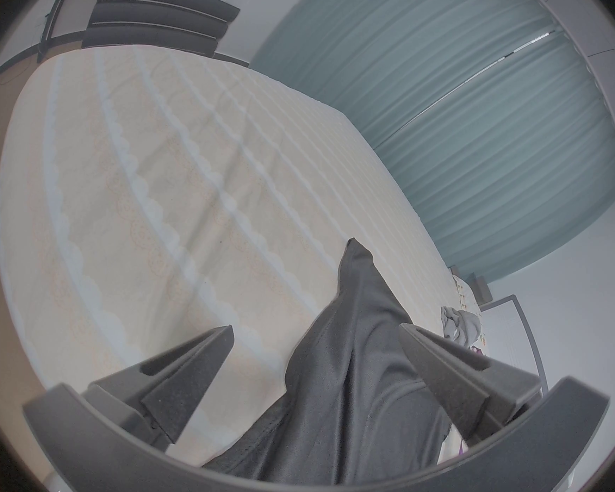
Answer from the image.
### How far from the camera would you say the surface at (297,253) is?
About 22.5 centimetres.

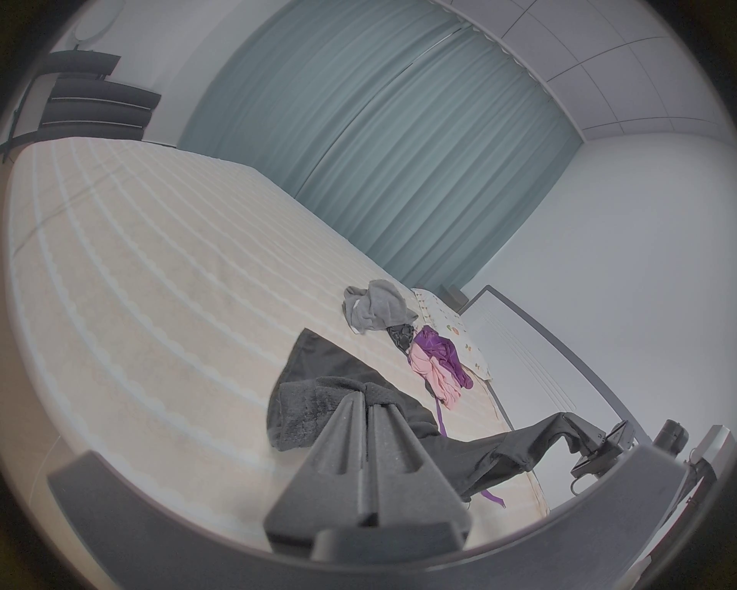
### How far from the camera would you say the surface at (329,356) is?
About 36.9 centimetres.

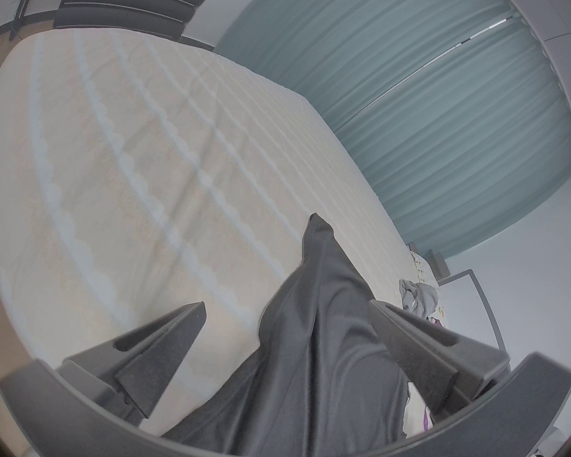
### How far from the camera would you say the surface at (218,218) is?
About 19.5 centimetres.

